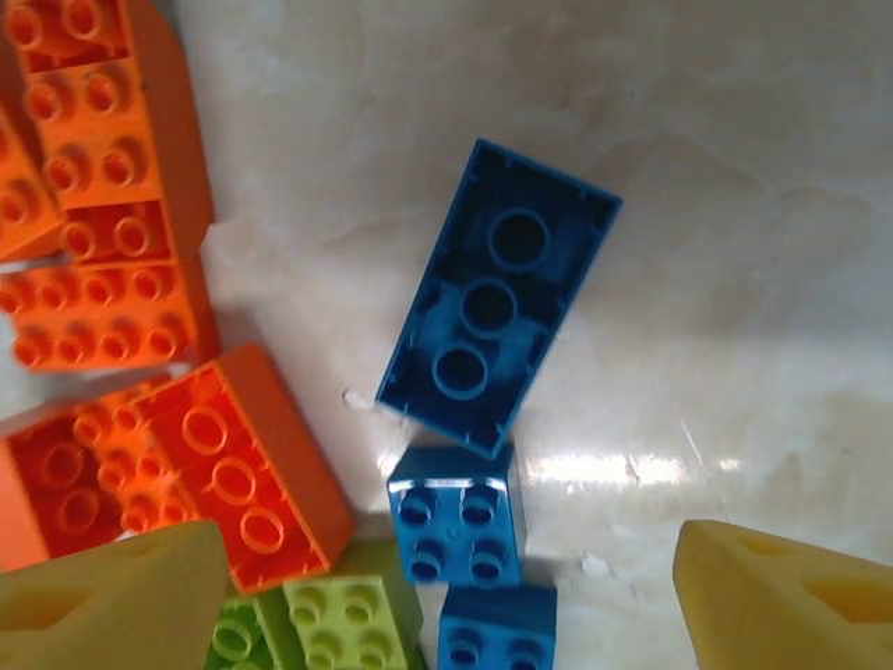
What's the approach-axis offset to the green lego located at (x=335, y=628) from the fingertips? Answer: Counting only the direction the gripper points, the green lego located at (x=335, y=628) is ahead of the jaw tips by 3.6cm.
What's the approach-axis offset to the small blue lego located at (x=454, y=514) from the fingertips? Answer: Counting only the direction the gripper points, the small blue lego located at (x=454, y=514) is ahead of the jaw tips by 3.7cm.
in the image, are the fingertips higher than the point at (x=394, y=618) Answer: Yes.
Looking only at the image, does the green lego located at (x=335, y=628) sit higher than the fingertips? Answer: No.
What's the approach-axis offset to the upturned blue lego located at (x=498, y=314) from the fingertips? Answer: Counting only the direction the gripper points, the upturned blue lego located at (x=498, y=314) is ahead of the jaw tips by 4.3cm.
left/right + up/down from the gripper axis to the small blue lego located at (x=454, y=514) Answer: To line the gripper up with the small blue lego located at (x=454, y=514) in its own frame, it should move 0.1cm right and 2.7cm down.
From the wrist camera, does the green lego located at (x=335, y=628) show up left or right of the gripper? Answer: Relative to the end effector, the green lego located at (x=335, y=628) falls on the left.
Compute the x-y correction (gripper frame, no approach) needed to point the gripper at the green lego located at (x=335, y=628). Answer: The in-plane displacement from the gripper axis to the green lego located at (x=335, y=628) amounts to 3.2cm left and 7.0cm down.
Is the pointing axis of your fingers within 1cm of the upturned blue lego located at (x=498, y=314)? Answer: no
